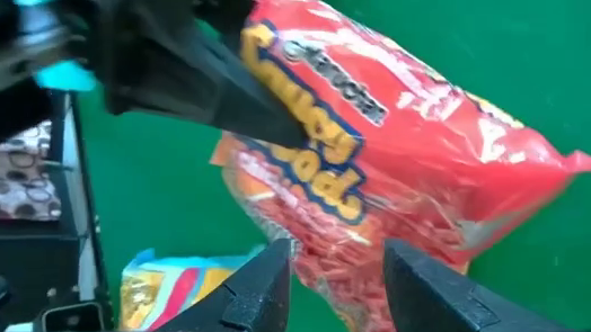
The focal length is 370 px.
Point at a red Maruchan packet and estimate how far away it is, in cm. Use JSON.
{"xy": [421, 169], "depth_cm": 11.8}
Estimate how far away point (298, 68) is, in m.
0.13
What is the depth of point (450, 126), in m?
0.12
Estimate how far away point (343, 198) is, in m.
0.14
